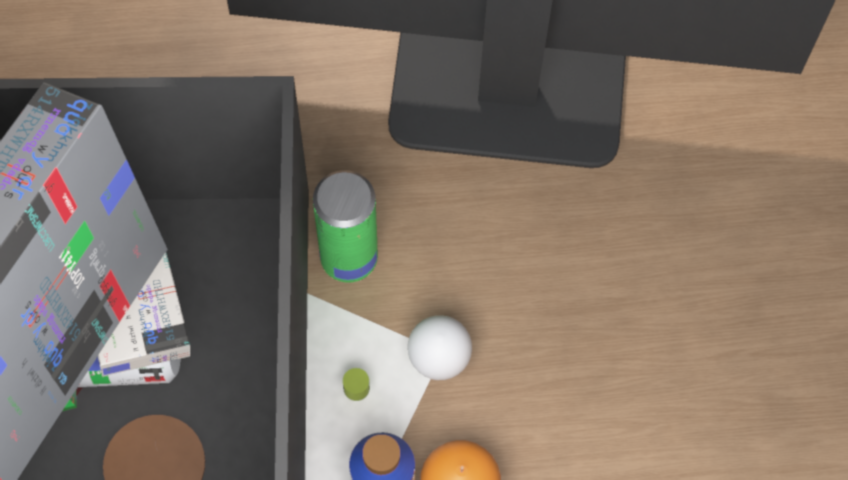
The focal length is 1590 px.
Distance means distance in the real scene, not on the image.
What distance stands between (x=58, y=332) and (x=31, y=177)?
14.6 cm

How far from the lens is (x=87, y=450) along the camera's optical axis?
4.541 ft

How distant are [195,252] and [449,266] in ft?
0.765

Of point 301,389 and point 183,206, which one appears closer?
point 301,389

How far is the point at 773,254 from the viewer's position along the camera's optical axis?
146.8cm

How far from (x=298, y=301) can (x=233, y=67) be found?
1.066 ft

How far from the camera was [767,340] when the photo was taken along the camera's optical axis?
1.435 meters

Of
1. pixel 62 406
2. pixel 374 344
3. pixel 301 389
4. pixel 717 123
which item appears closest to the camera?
pixel 62 406

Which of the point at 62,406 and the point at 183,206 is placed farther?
the point at 183,206

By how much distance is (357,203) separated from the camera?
133.6 centimetres

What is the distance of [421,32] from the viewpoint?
4.800 ft

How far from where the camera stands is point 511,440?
139.5cm

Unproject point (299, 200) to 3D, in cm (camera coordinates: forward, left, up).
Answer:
(134.0, 10.5, 3.3)

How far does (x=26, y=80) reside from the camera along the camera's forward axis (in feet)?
4.202

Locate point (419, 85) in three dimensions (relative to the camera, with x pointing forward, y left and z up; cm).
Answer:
(152.2, 0.4, 14.8)

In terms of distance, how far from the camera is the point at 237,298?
56.74 inches

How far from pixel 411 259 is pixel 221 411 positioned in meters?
0.222

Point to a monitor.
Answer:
[568,83]

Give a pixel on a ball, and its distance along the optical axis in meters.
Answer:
[439, 347], 1.370 meters
